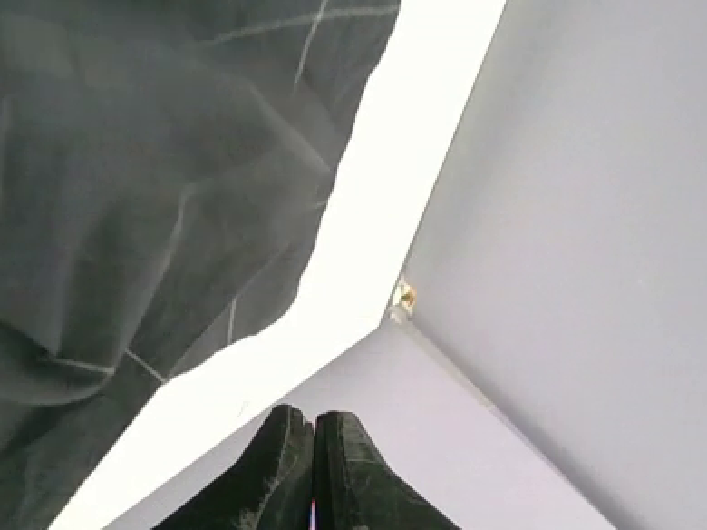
The actual distance between the surface at (401, 13) and the surface at (452, 510) is close to 0.332 metres.
The surface at (452, 510) sits 0.463 metres from the camera.
The surface at (401, 13) has a depth from the camera of 0.248 metres.
Looking through the camera, the surface at (581, 211) is about 0.372 metres away.
In this image, the depth of the surface at (368, 320) is roughly 0.471 metres.
Taking depth into account, the surface at (350, 354) and the surface at (591, 300) are 0.189 metres apart.
In camera coordinates, the surface at (591, 300) has a depth of 0.396 metres.
